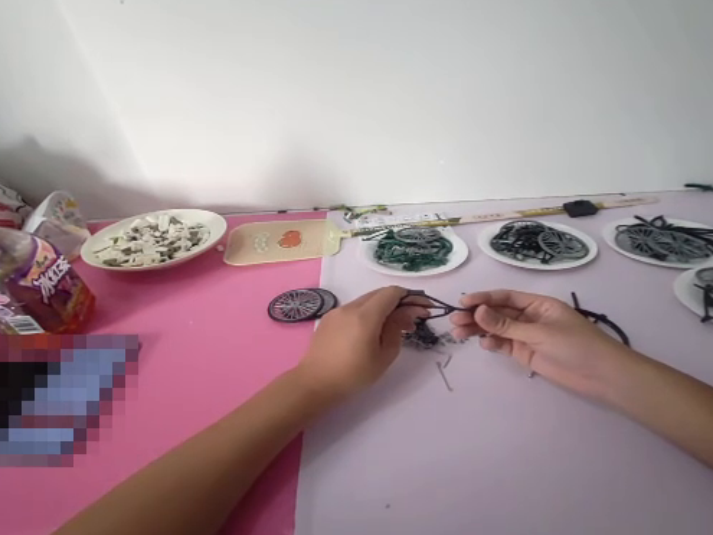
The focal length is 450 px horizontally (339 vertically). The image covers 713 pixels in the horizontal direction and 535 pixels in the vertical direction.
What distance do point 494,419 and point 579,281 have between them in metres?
0.262

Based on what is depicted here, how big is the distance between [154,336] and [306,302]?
7.03 inches

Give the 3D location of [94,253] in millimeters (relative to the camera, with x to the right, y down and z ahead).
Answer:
(-372, -27, 629)

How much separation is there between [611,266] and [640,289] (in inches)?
2.25

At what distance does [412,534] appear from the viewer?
32.0cm

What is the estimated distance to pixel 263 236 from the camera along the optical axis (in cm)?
69.7

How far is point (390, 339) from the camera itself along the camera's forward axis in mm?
395

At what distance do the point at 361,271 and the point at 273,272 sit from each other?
4.82 inches

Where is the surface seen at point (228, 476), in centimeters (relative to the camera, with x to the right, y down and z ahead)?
(-8.5, 18.2, 30.7)

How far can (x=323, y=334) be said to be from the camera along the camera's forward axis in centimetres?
38.7

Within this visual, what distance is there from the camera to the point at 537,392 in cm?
41.2

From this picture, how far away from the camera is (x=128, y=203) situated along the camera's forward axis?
2.597 feet

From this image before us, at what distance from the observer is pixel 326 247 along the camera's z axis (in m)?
0.658

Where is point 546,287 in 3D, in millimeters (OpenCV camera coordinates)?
(222, 30, 543)

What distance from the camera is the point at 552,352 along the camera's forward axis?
36.9 centimetres

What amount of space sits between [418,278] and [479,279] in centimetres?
7.5

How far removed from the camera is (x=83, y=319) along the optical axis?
0.531 meters
